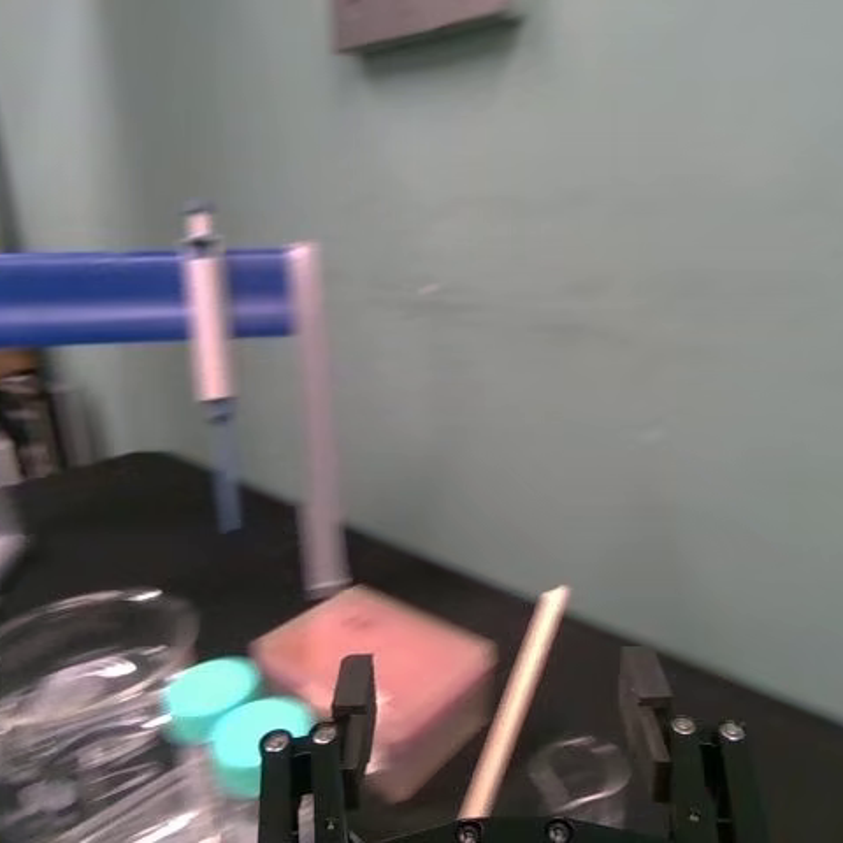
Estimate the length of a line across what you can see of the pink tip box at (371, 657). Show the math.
Real size ≈ 12.3 cm
Opposite edges: (318, 606), (463, 744)
Size in pixels = √((463 - 318)² + (744 - 606)²) = 200 px
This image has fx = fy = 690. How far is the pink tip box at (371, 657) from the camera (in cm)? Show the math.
Depth = focal length · real size / size in pixels = 690 · 12.3 / 200 = 42.4 cm
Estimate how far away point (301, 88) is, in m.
0.954
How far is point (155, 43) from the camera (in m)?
1.136
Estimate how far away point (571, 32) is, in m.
0.697
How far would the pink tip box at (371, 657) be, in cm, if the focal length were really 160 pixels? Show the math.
Depth = focal length · real size / size in pixels = 160 · 12.3 / 200 = 9.8 cm
